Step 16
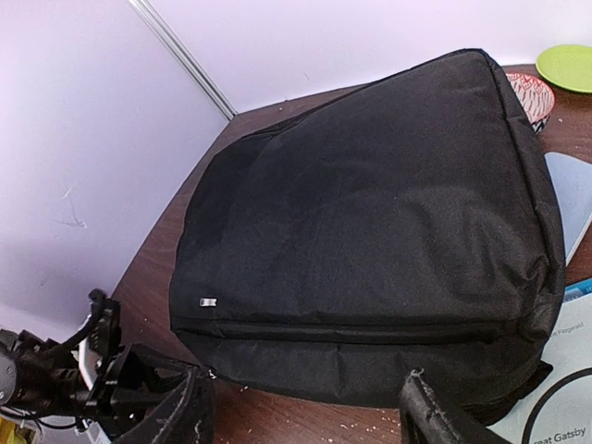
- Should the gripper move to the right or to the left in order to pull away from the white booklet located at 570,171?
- left
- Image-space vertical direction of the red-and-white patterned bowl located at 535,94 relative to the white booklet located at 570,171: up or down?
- up
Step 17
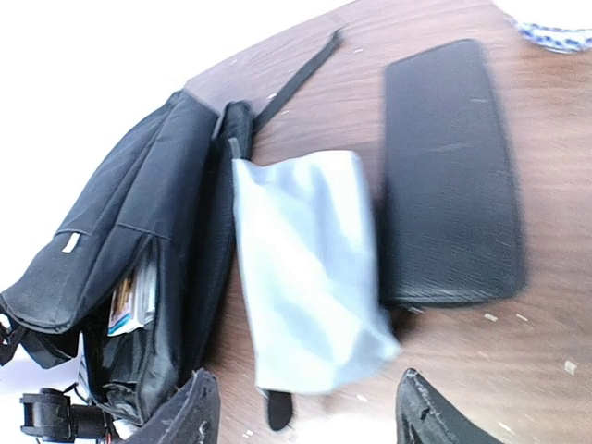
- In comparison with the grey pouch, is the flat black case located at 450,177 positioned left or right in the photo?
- right
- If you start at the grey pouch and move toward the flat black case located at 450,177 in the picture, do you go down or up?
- up
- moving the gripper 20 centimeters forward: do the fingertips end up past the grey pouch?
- yes
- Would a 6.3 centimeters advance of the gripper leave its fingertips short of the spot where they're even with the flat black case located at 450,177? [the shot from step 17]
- yes
